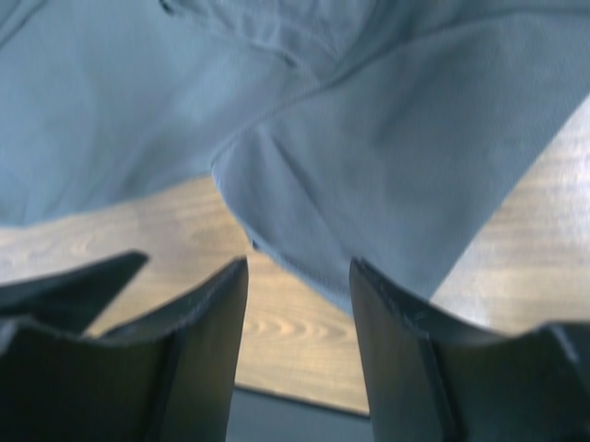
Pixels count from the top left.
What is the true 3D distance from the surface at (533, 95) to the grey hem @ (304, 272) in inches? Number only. 5.6
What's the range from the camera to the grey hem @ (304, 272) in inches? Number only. 8.6
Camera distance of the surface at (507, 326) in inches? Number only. 7.6
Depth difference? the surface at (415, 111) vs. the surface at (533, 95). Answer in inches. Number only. 1.0
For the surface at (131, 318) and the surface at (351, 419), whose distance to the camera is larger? surface at (131, 318)
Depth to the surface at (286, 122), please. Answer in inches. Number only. 7.9
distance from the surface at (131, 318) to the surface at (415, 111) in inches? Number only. 13.4
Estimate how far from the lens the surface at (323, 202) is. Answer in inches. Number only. 8.2
